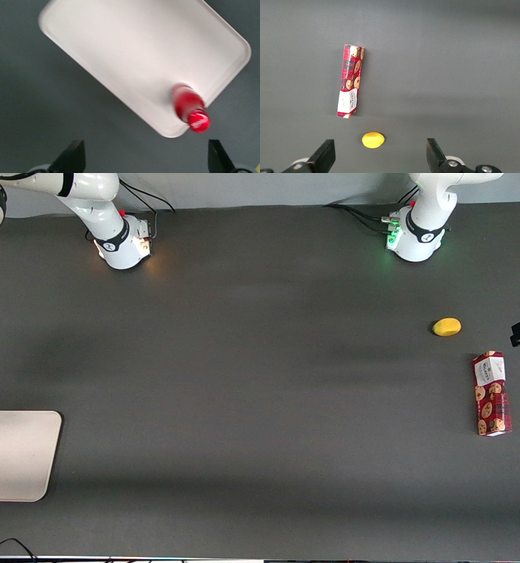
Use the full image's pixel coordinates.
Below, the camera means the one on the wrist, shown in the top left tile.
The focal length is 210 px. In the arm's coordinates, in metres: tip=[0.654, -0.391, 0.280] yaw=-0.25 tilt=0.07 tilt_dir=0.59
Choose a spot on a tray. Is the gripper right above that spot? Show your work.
Tray: pixel (133, 39)
Going straight down, the gripper lands at: (147, 87)
Error right in the image ~ -0.025 m
Error up in the image ~ 0.100 m
Image right, in the arm's axes = (cos(yaw), sin(yaw)) = (cos(-0.25), sin(-0.25)) = (0.969, -0.247)
Image up, in the arm's axes = (-sin(yaw), cos(yaw)) = (0.247, 0.969)
Move = error right * image right + error up * image up = -0.025 * (0.969, -0.247) + 0.100 * (0.247, 0.969) = (0.000, 0.103) m
New position = tip + move = (0.654, -0.391) + (0.000, 0.103) = (0.654, -0.288) m
Length of the move = sqrt(0.000**2 + 0.103**2) = 0.103 m
Lined up (within 0.02 m)? 0.103 >= 0.02, so no
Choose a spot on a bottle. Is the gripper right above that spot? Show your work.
Bottle: pixel (187, 104)
Going straight down, the gripper lands at: (147, 87)
Error right in the image ~ 0.064 m
Error up in the image ~ -0.014 m
Image right, in the arm's axes = (cos(yaw), sin(yaw)) = (cos(-0.25), sin(-0.25)) = (0.969, -0.247)
Image up, in the arm's axes = (-sin(yaw), cos(yaw)) = (0.247, 0.969)
Move = error right * image right + error up * image up = 0.064 * (0.969, -0.247) + (-0.014) * (0.247, 0.969) = (0.059, -0.029) m
New position = tip + move = (0.654, -0.391) + (0.059, -0.029) = (0.713, -0.420) m
Length of the move = sqrt(0.059**2 + (-0.029)**2) = 0.066 m
Lined up (within 0.02 m)? 0.066 >= 0.02, so no
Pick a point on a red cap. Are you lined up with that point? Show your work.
Red cap: pixel (198, 122)
Going straight down, the gripper lands at: (147, 87)
Error right in the image ~ 0.074 m
Error up in the image ~ -0.032 m
Image right, in the arm's axes = (cos(yaw), sin(yaw)) = (cos(-0.25), sin(-0.25)) = (0.969, -0.247)
Image up, in the arm's axes = (-sin(yaw), cos(yaw)) = (0.247, 0.969)
Move = error right * image right + error up * image up = 0.074 * (0.969, -0.247) + (-0.032) * (0.247, 0.969) = (0.064, -0.049) m
New position = tip + move = (0.654, -0.391) + (0.064, -0.049) = (0.718, -0.440) m
Length of the move = sqrt(0.064**2 + (-0.049)**2) = 0.081 m
Lined up (within 0.02 m)? 0.081 >= 0.02, so no
